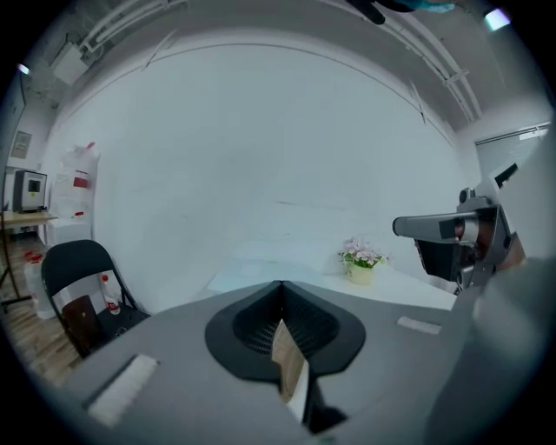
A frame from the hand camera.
[request] What's the range from the camera to the spot at pixel [209, 204] (cm)? Tell me briefly.
[reply] Around 49.0cm.
[request] How far back from the lens is the spot at pixel [279, 169] (cm)? Tell me briefly.
[reply] 51.6cm, roughly.
[request] Guess how far the spot at pixel [382, 176] is from the lens. (Unit: cm) Tell me briefly.
[reply] 58.2cm.
[request] Depth of the spot at pixel [194, 119] from the viewer (cm)? Tell me briefly.
[reply] Its depth is about 45.0cm.
[request] Need depth of the spot at pixel [363, 112] from the camera. (Unit: cm) Tell me briefly.
[reply] About 54.5cm.
[request] How far would I have to move to get from the spot at pixel [194, 119] to the spot at pixel [363, 112] in a straight line (cm)? Tell me briefly.
[reply] Just about 89.4cm.
[request] What is the true 3D distance from the spot at pixel [368, 176] to the spot at pixel [279, 169] (cm)? Tell me briefly.
[reply] Best guess: 45.6cm.
